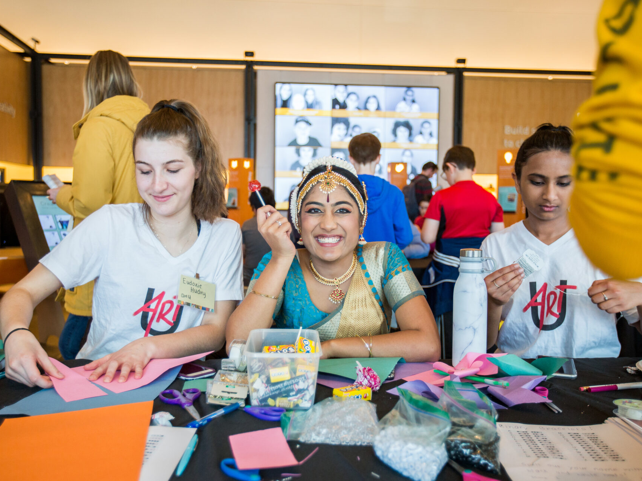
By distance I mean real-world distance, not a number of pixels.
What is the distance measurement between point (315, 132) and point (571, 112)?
410 cm

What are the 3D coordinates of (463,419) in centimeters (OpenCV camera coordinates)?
(22, 28, 69)

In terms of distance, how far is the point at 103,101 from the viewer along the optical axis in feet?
6.83

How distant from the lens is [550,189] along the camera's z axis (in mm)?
1565

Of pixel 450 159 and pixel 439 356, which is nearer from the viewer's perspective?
pixel 439 356

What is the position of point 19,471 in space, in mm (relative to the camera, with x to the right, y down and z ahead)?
(-431, 331, 613)

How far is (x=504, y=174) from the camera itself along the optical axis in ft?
17.8

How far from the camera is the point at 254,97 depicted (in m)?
6.47

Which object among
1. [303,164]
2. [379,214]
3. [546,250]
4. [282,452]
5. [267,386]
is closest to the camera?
[282,452]

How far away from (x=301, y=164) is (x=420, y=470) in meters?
6.12

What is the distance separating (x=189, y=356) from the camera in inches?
45.0

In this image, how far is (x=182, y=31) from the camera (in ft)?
20.7

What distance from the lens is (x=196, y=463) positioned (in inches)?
25.4

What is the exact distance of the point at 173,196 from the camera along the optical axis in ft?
4.83

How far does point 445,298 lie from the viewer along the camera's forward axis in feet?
9.51

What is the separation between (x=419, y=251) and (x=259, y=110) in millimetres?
3906

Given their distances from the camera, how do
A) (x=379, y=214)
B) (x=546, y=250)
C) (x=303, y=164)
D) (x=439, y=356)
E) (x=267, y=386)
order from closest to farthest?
(x=267, y=386), (x=439, y=356), (x=546, y=250), (x=379, y=214), (x=303, y=164)

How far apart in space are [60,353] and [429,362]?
1698 mm

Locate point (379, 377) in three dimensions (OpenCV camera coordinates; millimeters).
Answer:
(133, 314, 1006)

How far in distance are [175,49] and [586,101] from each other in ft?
22.9

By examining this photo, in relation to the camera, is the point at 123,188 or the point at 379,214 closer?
the point at 123,188

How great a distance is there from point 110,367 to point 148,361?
116mm

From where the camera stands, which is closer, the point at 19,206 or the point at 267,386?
the point at 267,386
